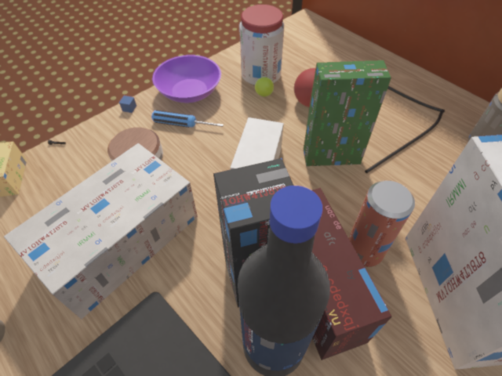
deeper object, the block at pixel (128, 104) vs pixel (54, 265) - the block at pixel (128, 104)
more remote of the box at pixel (105, 229) and the screwdriver at pixel (177, 119) - the screwdriver
camera depth of the jar at pixel (261, 43) - 67.1 centimetres
estimated 3D distance, the box at pixel (105, 229) to the block at pixel (128, 104) - 31.6 centimetres
